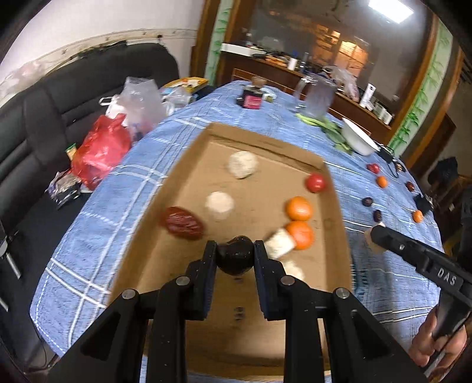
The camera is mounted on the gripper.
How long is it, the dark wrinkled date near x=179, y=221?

4.2cm or so.

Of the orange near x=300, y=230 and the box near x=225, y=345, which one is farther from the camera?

The orange.

